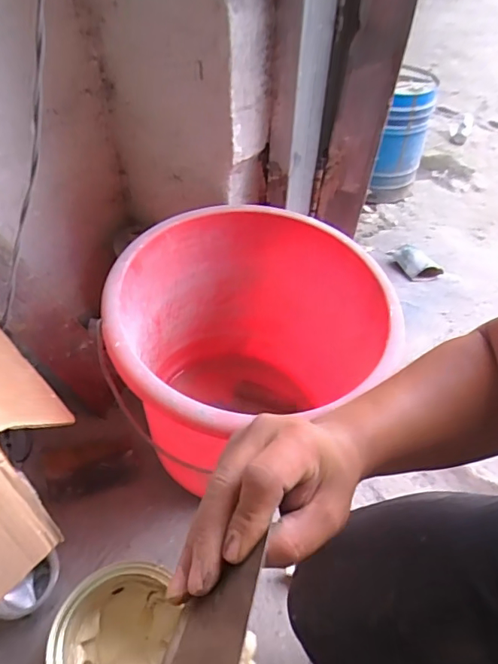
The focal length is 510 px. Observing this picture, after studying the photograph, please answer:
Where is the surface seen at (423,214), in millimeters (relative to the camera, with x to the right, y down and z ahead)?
(635, -429, 1847)

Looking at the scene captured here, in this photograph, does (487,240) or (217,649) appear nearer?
(217,649)

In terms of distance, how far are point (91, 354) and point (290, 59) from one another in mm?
559

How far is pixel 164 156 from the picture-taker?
0.791 metres

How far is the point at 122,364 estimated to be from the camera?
0.559 m

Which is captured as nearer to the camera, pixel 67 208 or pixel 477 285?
pixel 67 208

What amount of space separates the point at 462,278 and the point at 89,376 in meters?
1.065

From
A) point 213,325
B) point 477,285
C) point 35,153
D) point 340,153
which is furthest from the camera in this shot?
point 477,285

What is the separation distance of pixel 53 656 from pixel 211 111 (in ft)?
2.181

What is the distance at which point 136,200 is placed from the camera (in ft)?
3.130

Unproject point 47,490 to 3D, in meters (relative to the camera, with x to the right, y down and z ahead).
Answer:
(-0.319, 0.250, 0.799)

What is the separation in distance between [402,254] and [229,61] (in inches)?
40.55

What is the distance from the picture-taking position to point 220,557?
25.0 centimetres

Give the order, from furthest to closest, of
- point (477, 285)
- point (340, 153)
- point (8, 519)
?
point (477, 285) > point (340, 153) > point (8, 519)

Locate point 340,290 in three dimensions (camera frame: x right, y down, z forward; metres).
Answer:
(0.137, -0.063, 0.759)

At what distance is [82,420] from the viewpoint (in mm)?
872

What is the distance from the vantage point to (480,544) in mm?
437

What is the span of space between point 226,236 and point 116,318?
0.823 ft

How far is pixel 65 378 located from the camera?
2.736ft

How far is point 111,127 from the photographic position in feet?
2.714

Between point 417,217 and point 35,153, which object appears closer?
point 35,153

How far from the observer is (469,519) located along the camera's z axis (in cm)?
46.2

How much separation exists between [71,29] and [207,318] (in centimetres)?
46.9
